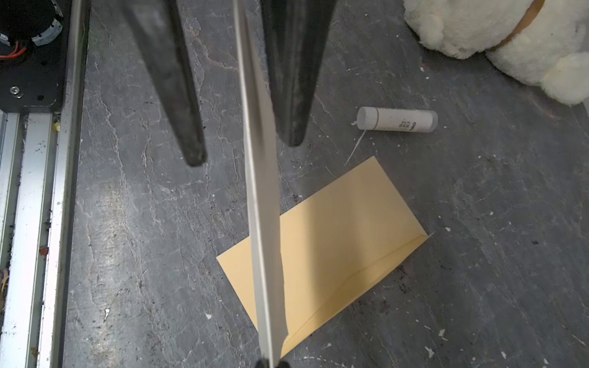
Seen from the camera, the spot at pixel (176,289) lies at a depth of 26.5 centimetres.
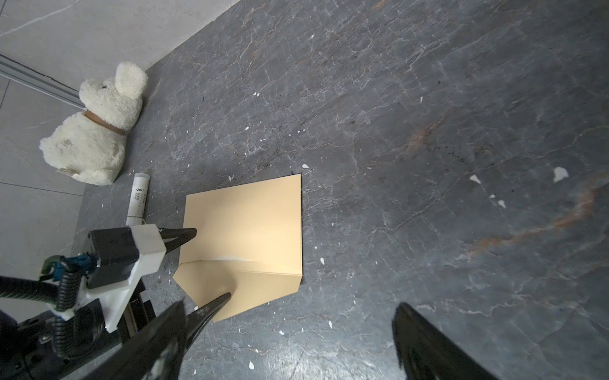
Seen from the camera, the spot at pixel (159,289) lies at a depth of 35.4 centimetres.
